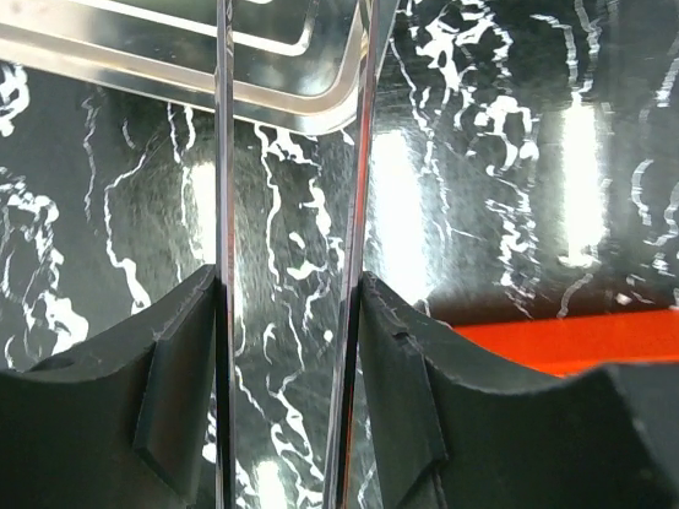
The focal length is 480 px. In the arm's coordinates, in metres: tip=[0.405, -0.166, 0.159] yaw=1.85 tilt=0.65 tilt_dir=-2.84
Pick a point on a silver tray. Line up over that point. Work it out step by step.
Silver tray: at (96, 0)
Spot straight below the gripper: (295, 200)
Error right in the image ≈ -0.113 m
Error up in the image ≈ 0.111 m
Image right, in the arm's axes = (cos(yaw), sin(yaw)) = (cos(1.85), sin(1.85)) = (-0.276, 0.961)
Image up, in the arm's axes = (-sin(yaw), cos(yaw)) = (-0.961, -0.276)
Move = error right × image right + error up × image up = -0.113 × (-0.276, 0.961) + 0.111 × (-0.961, -0.276) = (-0.075, -0.139) m
Target = tip + move = (0.405, -0.166) + (-0.075, -0.139) = (0.330, -0.305) m
Length of the move = √((-0.075)² + (-0.139)²) = 0.158 m
Lined up before the move (within 0.02 m)? 0.158 ≥ 0.02, so no
